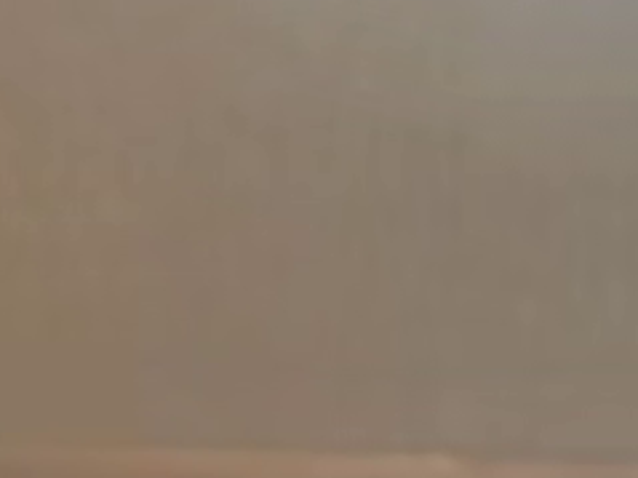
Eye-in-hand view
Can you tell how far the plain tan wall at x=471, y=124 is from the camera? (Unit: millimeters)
597 millimeters
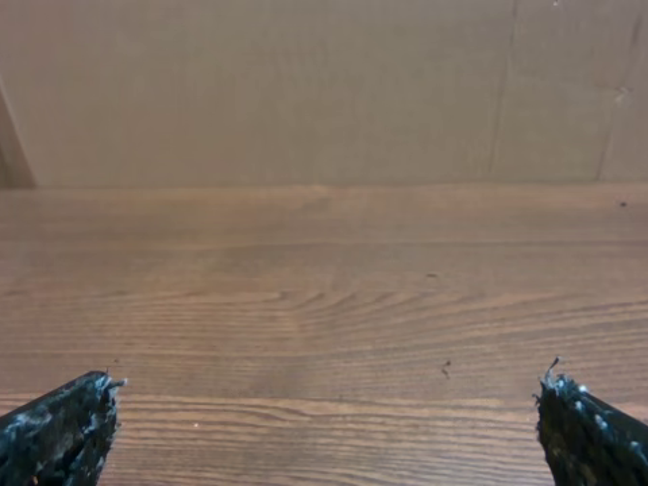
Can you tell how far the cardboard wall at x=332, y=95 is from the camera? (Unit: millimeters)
572 millimeters
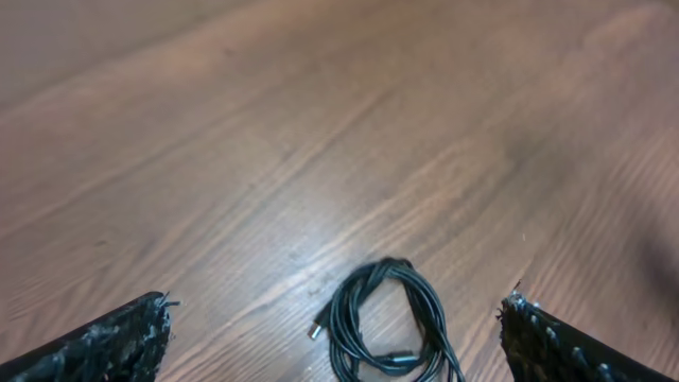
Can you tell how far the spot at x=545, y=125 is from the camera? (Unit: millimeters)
487 millimeters
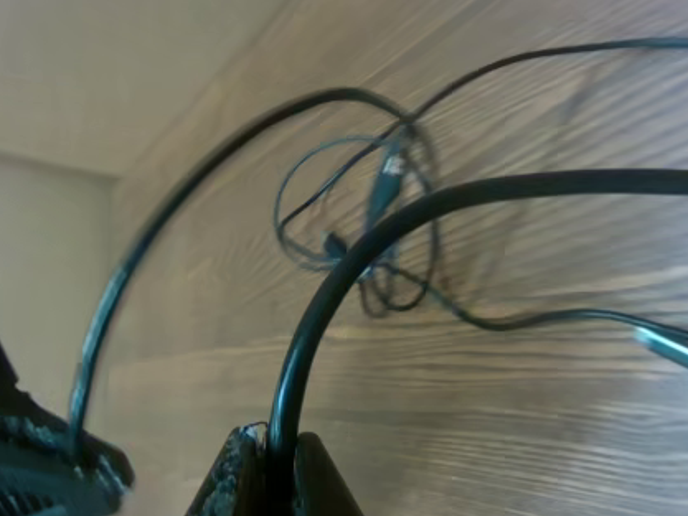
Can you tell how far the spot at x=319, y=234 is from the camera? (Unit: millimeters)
521 millimeters
